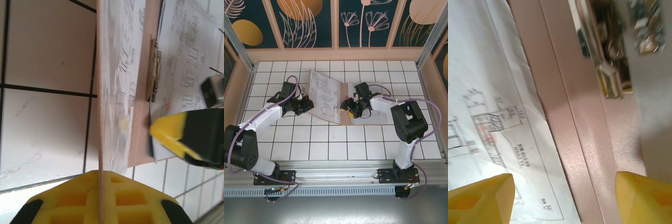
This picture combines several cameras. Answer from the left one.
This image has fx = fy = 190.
farther from viewpoint the point at (x=202, y=127) vs the folder @ (x=139, y=116) = folder @ (x=139, y=116)
the metal clip @ (x=153, y=70) depth estimate (centimetres) = 30.5
viewer distance to the point at (x=23, y=149) (centimetres) = 17.5
